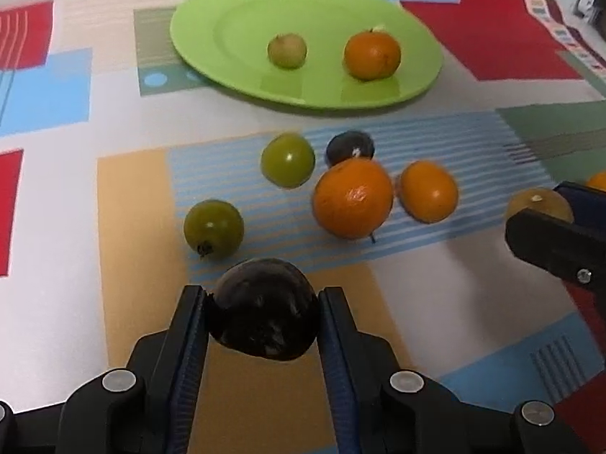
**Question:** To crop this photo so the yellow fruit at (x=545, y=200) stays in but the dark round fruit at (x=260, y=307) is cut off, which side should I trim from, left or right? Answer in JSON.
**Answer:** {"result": "left"}

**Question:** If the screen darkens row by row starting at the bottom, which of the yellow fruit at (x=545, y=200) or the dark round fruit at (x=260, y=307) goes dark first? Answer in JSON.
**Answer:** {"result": "the dark round fruit"}

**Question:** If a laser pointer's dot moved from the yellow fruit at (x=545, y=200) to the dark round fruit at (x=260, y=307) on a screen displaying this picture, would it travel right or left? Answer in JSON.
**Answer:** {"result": "left"}

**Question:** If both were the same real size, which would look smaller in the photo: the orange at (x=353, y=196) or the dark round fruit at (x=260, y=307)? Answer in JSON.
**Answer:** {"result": "the orange"}

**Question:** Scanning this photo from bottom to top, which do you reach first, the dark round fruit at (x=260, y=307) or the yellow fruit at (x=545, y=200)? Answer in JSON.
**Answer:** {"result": "the dark round fruit"}

